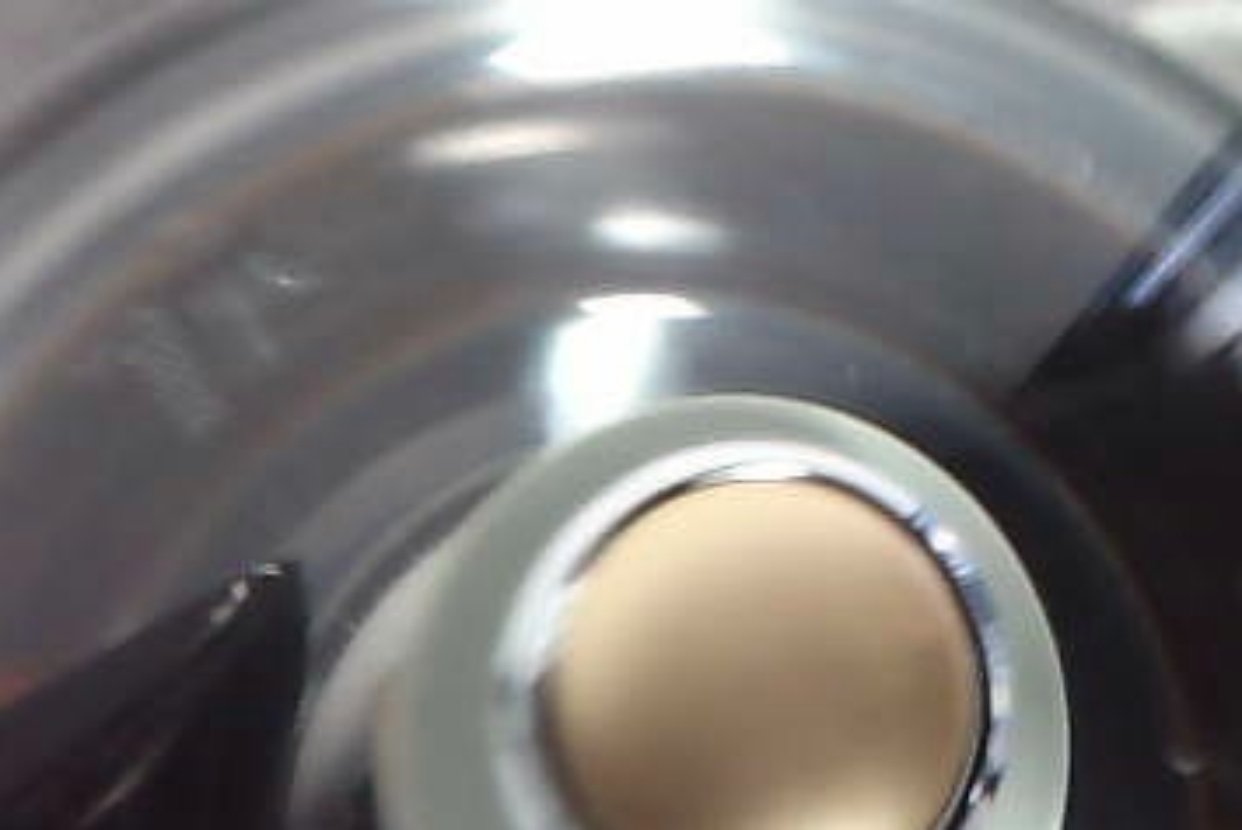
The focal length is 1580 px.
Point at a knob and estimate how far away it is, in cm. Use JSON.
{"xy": [739, 758], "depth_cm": 13.4}
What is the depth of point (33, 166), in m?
0.209
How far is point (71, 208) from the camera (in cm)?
21.0
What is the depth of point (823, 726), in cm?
13.5
